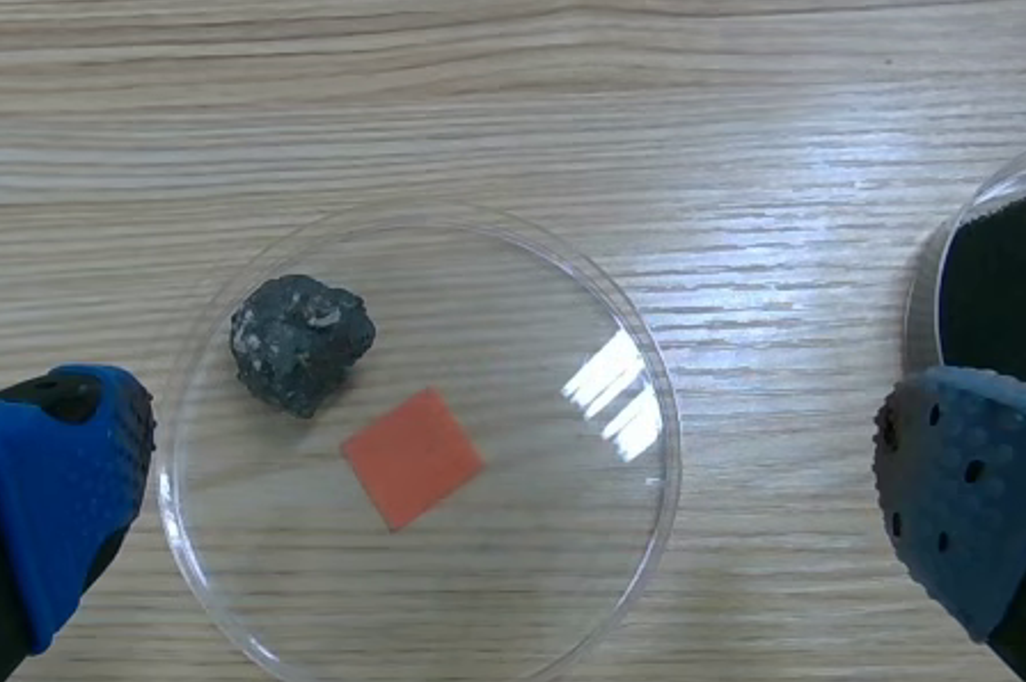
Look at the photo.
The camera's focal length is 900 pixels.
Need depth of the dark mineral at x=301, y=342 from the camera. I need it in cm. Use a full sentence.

Looking through the camera, the dark mineral at x=301, y=342 is about 15.3 cm away.

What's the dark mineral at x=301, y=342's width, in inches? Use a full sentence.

The width across the dark mineral at x=301, y=342 works out to 0.9 in.

